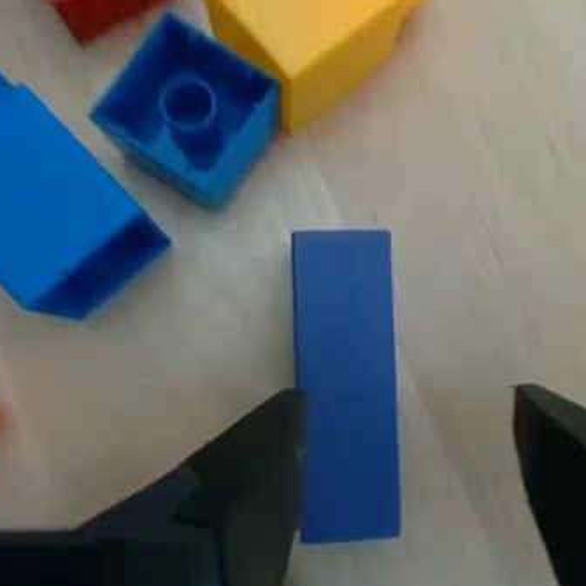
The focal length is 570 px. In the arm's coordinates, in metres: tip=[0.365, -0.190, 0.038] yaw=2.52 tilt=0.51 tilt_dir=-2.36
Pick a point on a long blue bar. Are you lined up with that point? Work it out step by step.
Long blue bar: pixel (344, 372)
Going straight down, the gripper lands at: (387, 407)
Error right in the image ~ -0.010 m
Error up in the image ~ 0.009 m
Image right, in the arm's axes = (cos(yaw), sin(yaw)) = (cos(2.52), sin(2.52)) = (-0.813, 0.582)
Image up, in the arm's axes = (-sin(yaw), cos(yaw)) = (-0.582, -0.813)
Move = error right * image right + error up * image up = -0.010 * (-0.813, 0.582) + 0.009 * (-0.582, -0.813) = (0.003, -0.013) m
Target = tip + move = (0.365, -0.190) + (0.003, -0.013) = (0.368, -0.203) m
Length of the move = sqrt(0.003**2 + (-0.013)**2) = 0.013 m
Lined up (within 0.02 m)? 0.013 < 0.02, so yes
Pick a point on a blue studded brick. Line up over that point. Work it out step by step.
Blue studded brick: pixel (25, 178)
Going straight down, the gripper lands at: (387, 407)
Error right in the image ~ -0.077 m
Error up in the image ~ 0.047 m
Image right, in the arm's axes = (cos(yaw), sin(yaw)) = (cos(2.52), sin(2.52)) = (-0.813, 0.582)
Image up, in the arm's axes = (-sin(yaw), cos(yaw)) = (-0.582, -0.813)
Move = error right * image right + error up * image up = -0.077 * (-0.813, 0.582) + 0.047 * (-0.582, -0.813) = (0.035, -0.083) m
Target = tip + move = (0.365, -0.190) + (0.035, -0.083) = (0.400, -0.273) m
Length of the move = sqrt(0.035**2 + (-0.083)**2) = 0.090 m
Lined up before the move (within 0.02 m)? 0.090 >= 0.02, so no
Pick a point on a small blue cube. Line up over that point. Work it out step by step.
Small blue cube: pixel (185, 109)
Going straight down, the gripper lands at: (387, 407)
Error right in the image ~ -0.049 m
Error up in the image ~ 0.070 m
Image right, in the arm's axes = (cos(yaw), sin(yaw)) = (cos(2.52), sin(2.52)) = (-0.813, 0.582)
Image up, in the arm's axes = (-sin(yaw), cos(yaw)) = (-0.582, -0.813)
Move = error right * image right + error up * image up = -0.049 * (-0.813, 0.582) + 0.070 * (-0.582, -0.813) = (-0.001, -0.085) m
Target = tip + move = (0.365, -0.190) + (-0.001, -0.085) = (0.364, -0.275) m
Length of the move = sqrt((-0.001)**2 + (-0.085)**2) = 0.085 m
Lined up before the move (within 0.02 m)? 0.085 >= 0.02, so no
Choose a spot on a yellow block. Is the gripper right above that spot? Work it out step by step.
Yellow block: pixel (304, 39)
Going straight down, the gripper lands at: (387, 407)
Error right in the image ~ -0.021 m
Error up in the image ~ 0.081 m
Image right, in the arm's axes = (cos(yaw), sin(yaw)) = (cos(2.52), sin(2.52)) = (-0.813, 0.582)
Image up, in the arm's axes = (-sin(yaw), cos(yaw)) = (-0.582, -0.813)
Move = error right * image right + error up * image up = -0.021 * (-0.813, 0.582) + 0.081 * (-0.582, -0.813) = (-0.030, -0.078) m
Target = tip + move = (0.365, -0.190) + (-0.030, -0.078) = (0.335, -0.268) m
Length of the move = sqrt((-0.030)**2 + (-0.078)**2) = 0.084 m
Lined up (within 0.02 m)? 0.084 >= 0.02, so no
